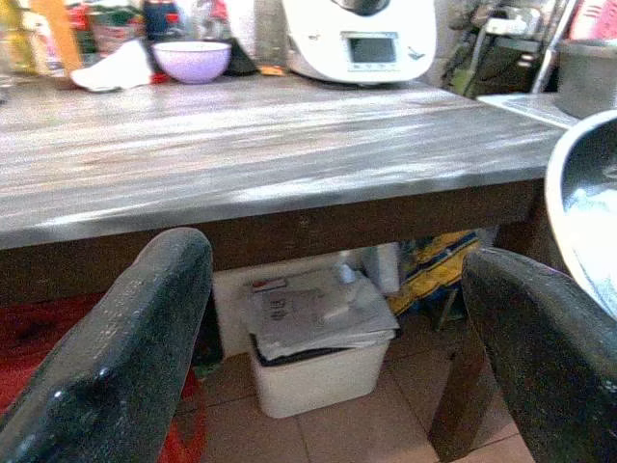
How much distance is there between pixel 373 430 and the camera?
0.893 m

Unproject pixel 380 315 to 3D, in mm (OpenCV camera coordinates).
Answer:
(150, 185, 848)

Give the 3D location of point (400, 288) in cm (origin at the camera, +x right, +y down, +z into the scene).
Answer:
(22.5, 14.7, 98.4)

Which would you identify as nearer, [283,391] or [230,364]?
[283,391]

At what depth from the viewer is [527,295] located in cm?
7.4

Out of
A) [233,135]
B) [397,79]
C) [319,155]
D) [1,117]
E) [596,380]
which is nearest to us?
[596,380]

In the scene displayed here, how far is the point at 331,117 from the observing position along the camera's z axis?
1.766ft

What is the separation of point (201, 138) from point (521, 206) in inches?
15.29

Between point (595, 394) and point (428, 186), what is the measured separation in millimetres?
324

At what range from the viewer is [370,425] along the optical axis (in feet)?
2.959

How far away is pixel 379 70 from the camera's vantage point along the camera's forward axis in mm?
704

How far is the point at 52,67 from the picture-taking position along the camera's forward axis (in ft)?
2.060

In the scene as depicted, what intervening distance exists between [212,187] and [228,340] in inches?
29.85

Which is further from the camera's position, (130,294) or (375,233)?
(375,233)

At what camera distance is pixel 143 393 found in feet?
0.211

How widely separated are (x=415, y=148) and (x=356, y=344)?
1.637 ft

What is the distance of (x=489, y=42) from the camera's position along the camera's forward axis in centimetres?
87.2

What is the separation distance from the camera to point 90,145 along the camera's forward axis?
1.380ft

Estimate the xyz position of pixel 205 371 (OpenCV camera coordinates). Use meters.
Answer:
(-0.268, 0.359, 0.993)

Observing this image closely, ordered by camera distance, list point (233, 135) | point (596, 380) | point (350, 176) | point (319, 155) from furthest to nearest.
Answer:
point (233, 135) → point (319, 155) → point (350, 176) → point (596, 380)

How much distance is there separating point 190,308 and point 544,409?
7.2cm

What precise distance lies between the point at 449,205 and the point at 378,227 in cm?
8.2

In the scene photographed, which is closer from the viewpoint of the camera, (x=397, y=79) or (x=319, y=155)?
(x=319, y=155)
